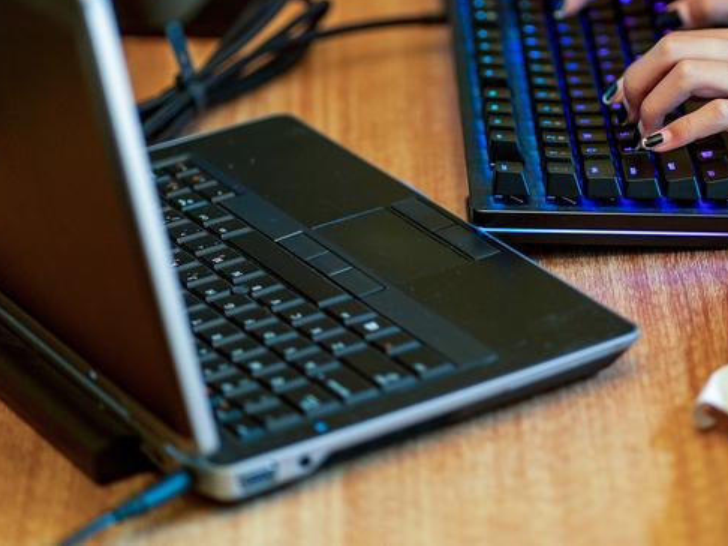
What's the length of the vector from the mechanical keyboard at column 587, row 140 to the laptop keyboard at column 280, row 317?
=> 20.4 cm.
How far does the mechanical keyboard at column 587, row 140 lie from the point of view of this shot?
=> 119.2 cm.
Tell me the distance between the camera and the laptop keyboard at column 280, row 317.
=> 107.3 cm.
